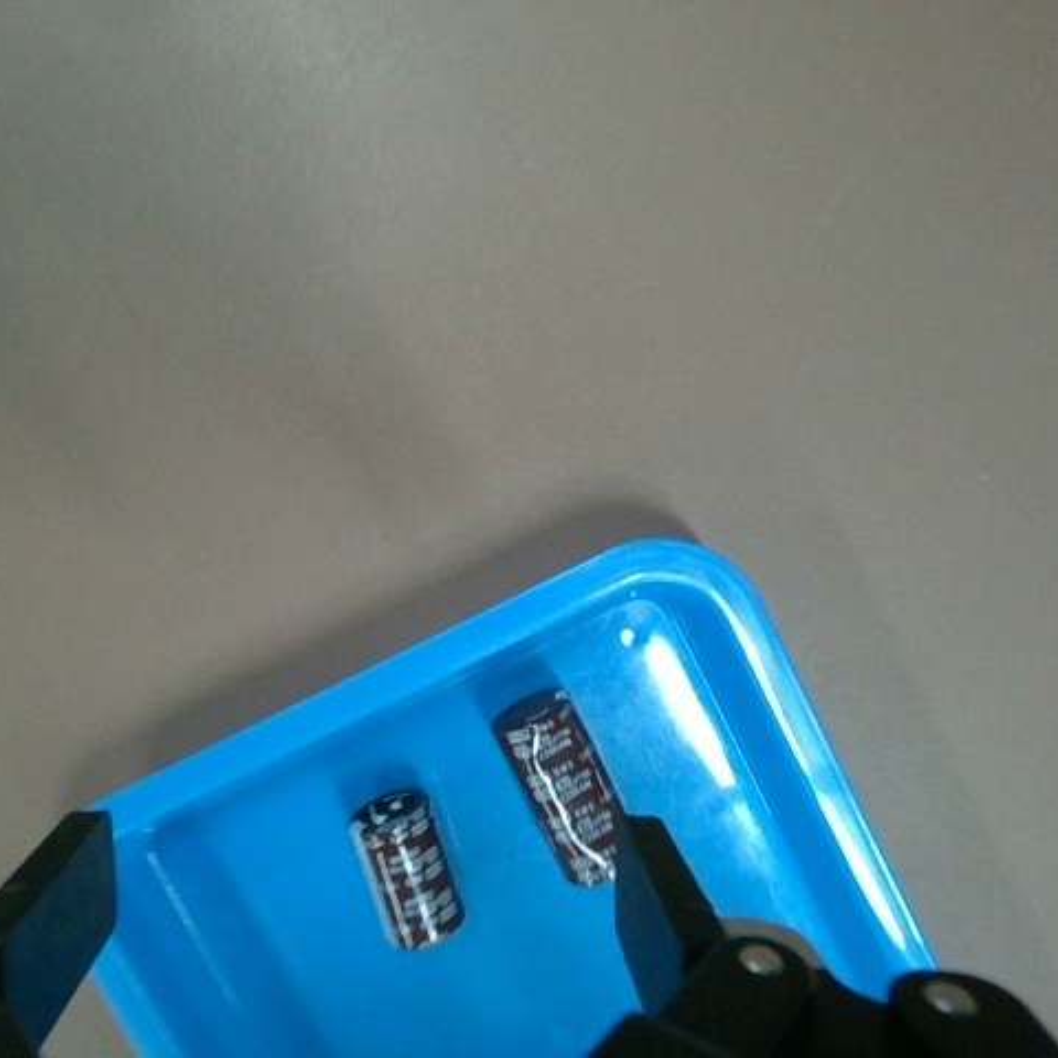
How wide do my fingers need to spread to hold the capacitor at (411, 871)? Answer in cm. 2.7 cm wide.
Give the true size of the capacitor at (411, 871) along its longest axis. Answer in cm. Probably 5.0 cm.
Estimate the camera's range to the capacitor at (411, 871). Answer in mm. Somewhere near 283 mm.
